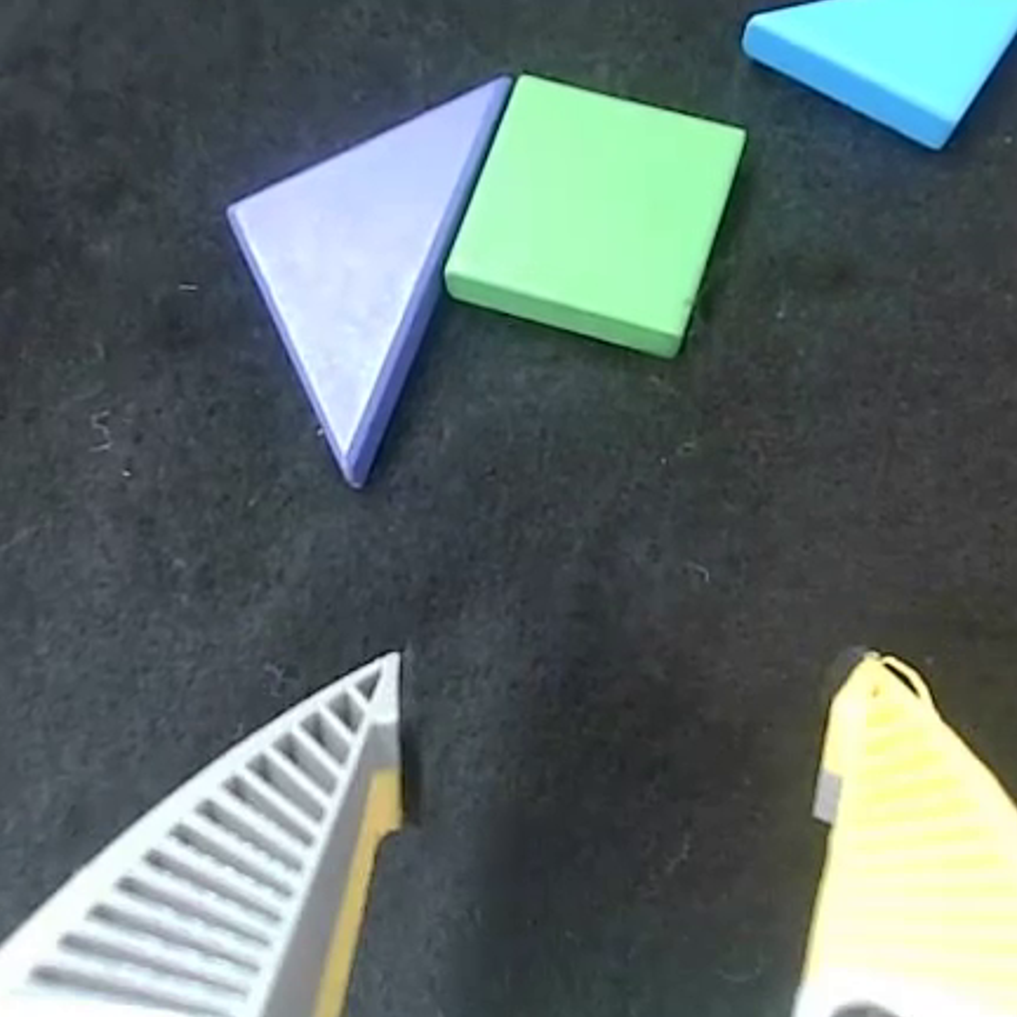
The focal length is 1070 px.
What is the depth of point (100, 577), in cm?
16.5
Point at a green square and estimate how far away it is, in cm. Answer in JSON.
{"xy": [596, 213], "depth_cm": 16.1}
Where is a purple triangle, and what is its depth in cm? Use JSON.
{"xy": [351, 267], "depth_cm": 16.5}
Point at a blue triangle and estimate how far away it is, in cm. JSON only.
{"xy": [902, 45], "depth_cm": 16.4}
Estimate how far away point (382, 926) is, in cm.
15.5
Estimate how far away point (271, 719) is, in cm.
16.0
